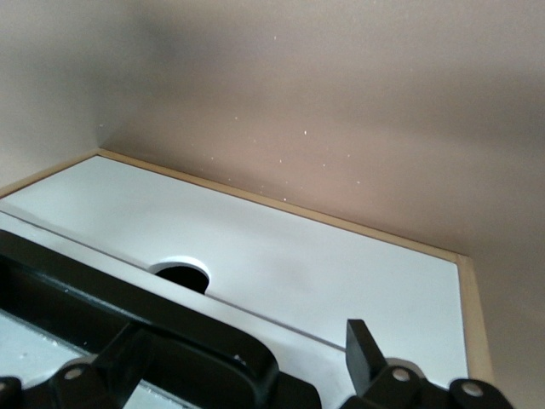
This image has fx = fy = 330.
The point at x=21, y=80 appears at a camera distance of 312 mm.
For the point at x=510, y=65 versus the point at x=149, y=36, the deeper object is the point at x=149, y=36.
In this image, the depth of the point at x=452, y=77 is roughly 184 mm.
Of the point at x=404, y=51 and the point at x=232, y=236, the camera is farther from the point at x=232, y=236.
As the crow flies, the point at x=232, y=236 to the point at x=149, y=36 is 159 mm.
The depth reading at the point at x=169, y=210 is 244 mm.
